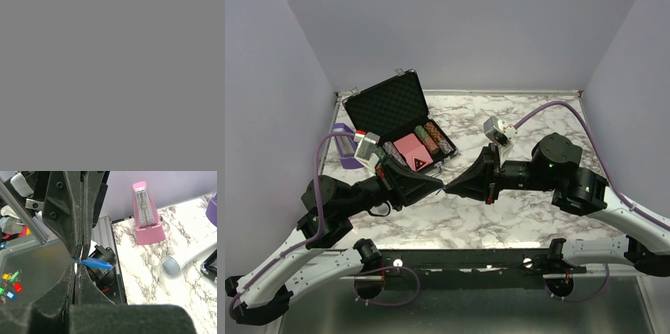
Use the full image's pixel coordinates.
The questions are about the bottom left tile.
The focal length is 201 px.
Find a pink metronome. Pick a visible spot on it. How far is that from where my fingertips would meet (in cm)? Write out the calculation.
Where the fingertips would meet: pixel (77, 269), depth ≈ 14.9 cm
Pink metronome: pixel (145, 213), depth ≈ 60.5 cm
Ahead = object depth - fingertip depth = 60.5 - 14.9 = 45.6 cm
Right of the fingertips ≈ 18.8 cm
Down from the fingertips ≈ -10.9 cm
Straight-line distance = √(ahead² + right² + down²) = √(45.6² + 18.8² + (-10.9)²) = 50.5 cm
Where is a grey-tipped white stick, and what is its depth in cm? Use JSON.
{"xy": [191, 258], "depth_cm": 55.4}
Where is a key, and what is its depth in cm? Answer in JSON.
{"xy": [75, 268], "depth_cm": 13.9}
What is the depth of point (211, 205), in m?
0.616
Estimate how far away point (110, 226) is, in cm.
78.4
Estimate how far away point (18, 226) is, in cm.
214.7
